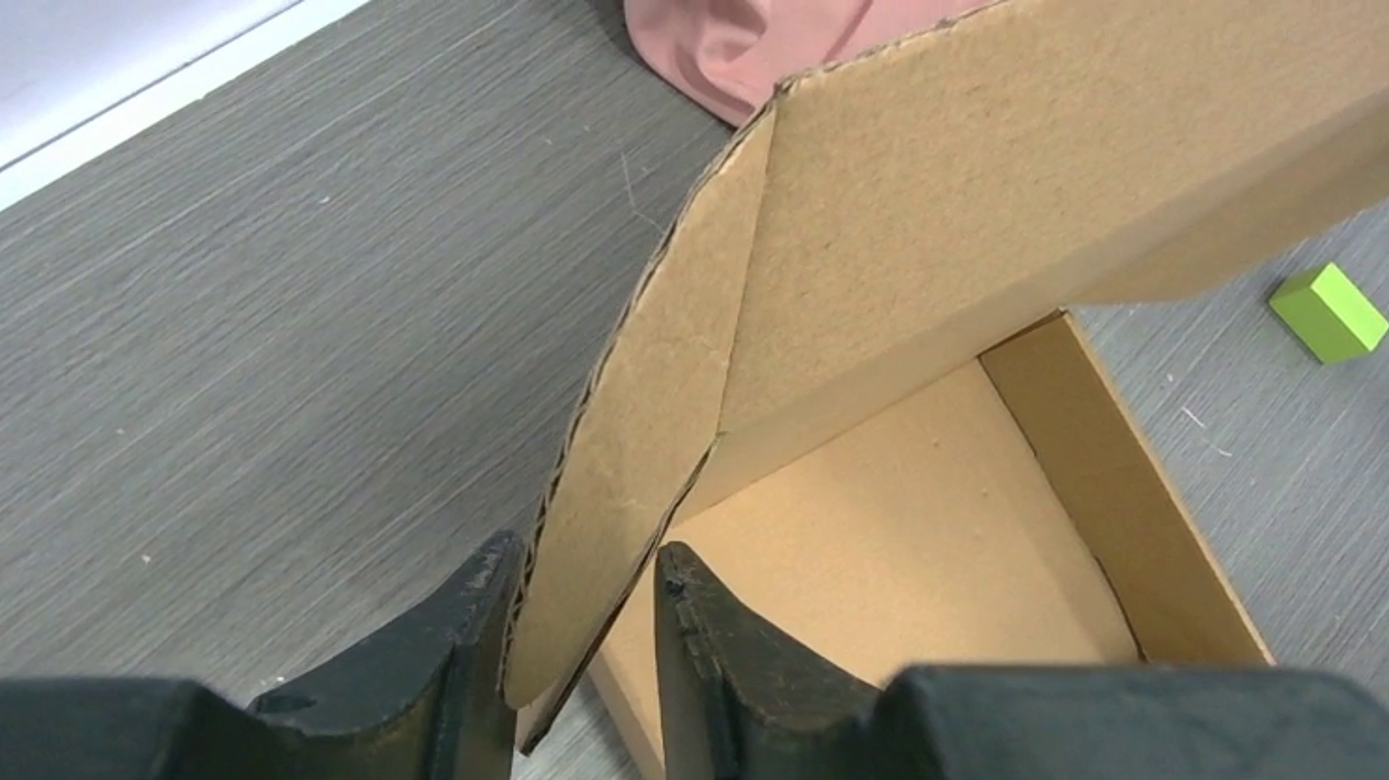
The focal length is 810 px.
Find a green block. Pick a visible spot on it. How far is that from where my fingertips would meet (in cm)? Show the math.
Where the fingertips would meet: at (585, 549), depth ≈ 14.9 cm
Green block: at (1322, 306), depth ≈ 44.7 cm
Ahead = object depth - fingertip depth = 44.7 - 14.9 = 29.8 cm
Right of the fingertips ≈ 40.8 cm
Down from the fingertips ≈ -10.0 cm
Straight-line distance = √(ahead² + right² + down²) = √(29.8² + 40.8² + (-10.0)²) = 51.5 cm
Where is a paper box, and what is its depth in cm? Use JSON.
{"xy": [859, 265], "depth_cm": 10.8}
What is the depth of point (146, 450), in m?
0.332
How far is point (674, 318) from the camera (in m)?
0.098
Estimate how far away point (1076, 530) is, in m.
0.411
